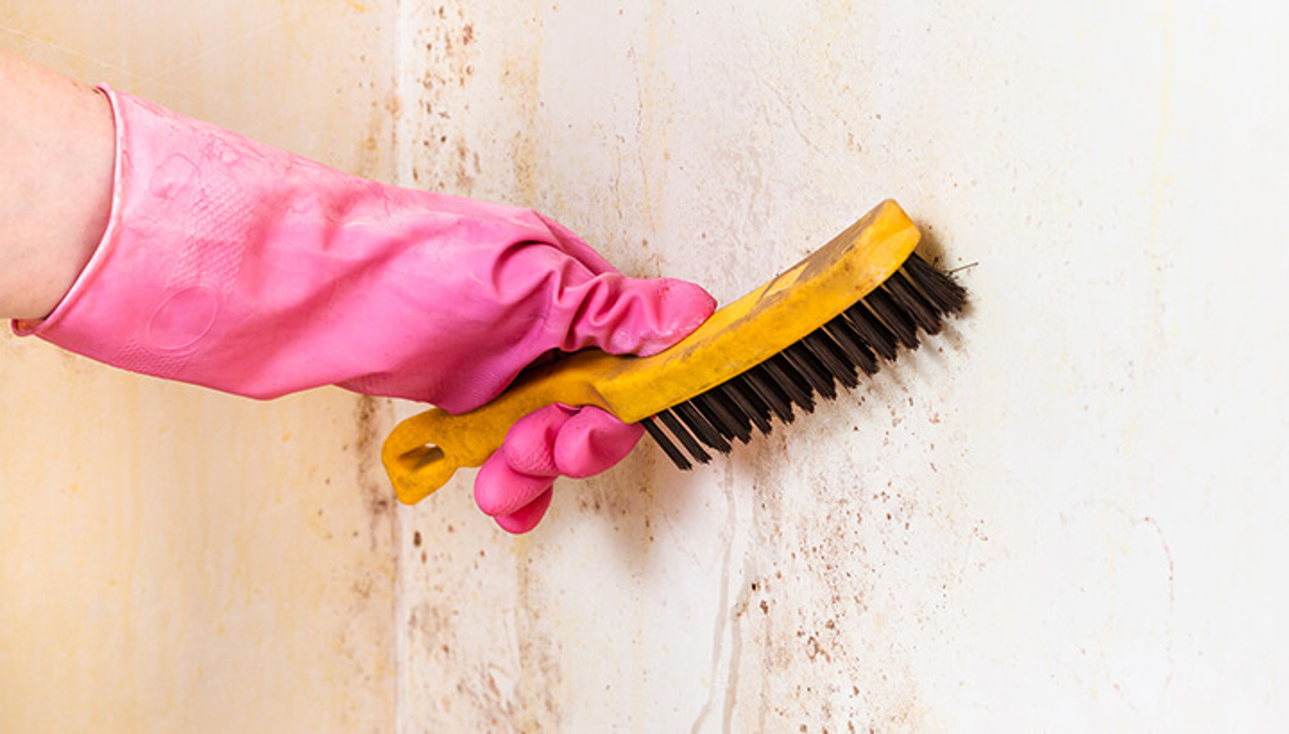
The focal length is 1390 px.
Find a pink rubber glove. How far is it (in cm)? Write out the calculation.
Position in the image: (353, 292)
Opposite edges: (106, 233), (675, 341)
Apparent size = sqrt((675 - 106)^2 + (341 - 233)^2) = 579 px
Actual size: about 24.5 cm
Depth = focal length * actual size / apparent size = 1390 * 24.5 / 579 = 58.8 cm
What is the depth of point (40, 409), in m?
0.74
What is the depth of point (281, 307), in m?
0.57
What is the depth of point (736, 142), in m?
0.66
